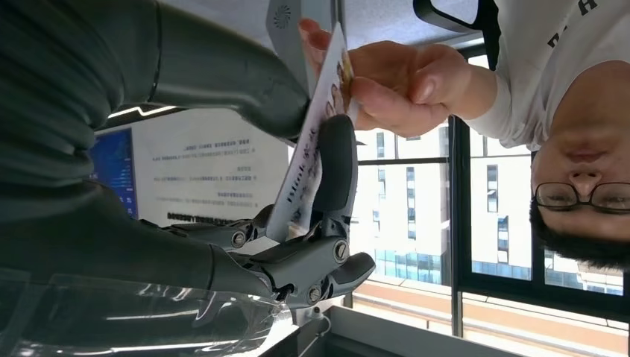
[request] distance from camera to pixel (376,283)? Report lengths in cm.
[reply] 374.4 centimeters.
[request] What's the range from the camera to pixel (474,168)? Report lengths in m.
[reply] 3.075 meters.
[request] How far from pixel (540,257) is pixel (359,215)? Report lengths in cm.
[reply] 180.5 centimeters.
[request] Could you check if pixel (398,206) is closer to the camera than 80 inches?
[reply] Nope.
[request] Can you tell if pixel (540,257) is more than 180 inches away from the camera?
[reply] Nope.
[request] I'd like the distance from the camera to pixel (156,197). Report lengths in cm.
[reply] 431.7 centimeters.
